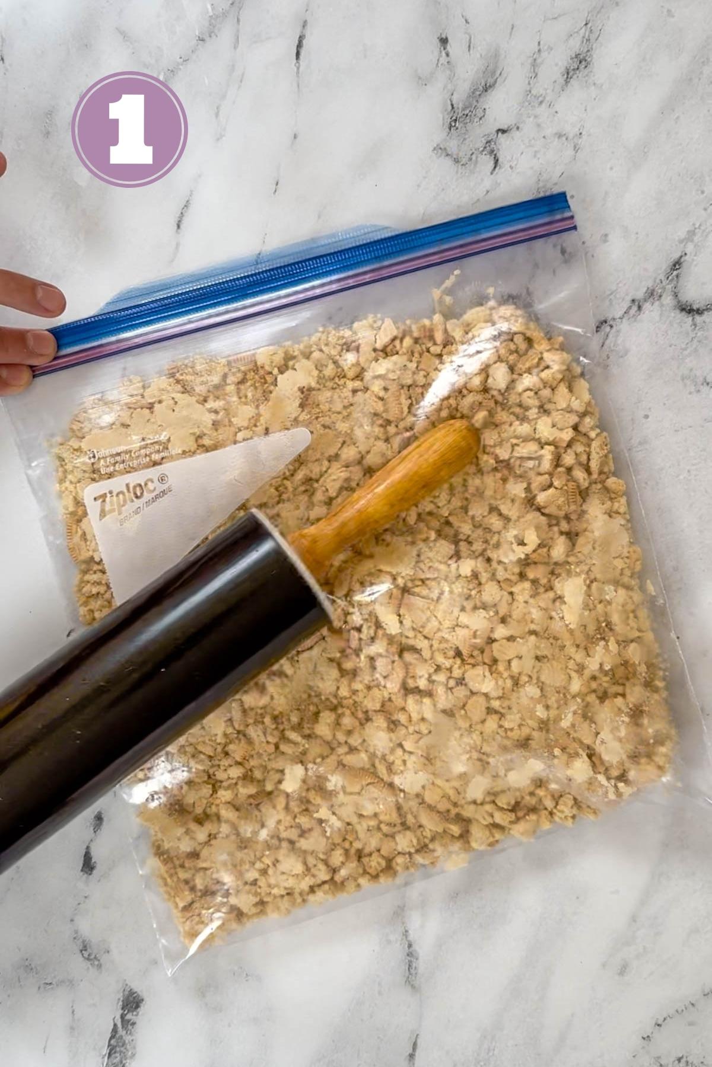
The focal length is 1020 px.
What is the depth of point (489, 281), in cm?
46.2
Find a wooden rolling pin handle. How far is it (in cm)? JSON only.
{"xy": [390, 493], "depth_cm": 42.4}
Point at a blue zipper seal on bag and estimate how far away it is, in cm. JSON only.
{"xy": [300, 277], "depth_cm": 46.5}
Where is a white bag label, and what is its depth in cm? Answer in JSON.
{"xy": [178, 506], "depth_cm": 46.0}
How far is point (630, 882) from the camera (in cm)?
48.0
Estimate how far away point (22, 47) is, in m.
0.500
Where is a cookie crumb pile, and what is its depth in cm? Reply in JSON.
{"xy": [419, 609], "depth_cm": 44.4}
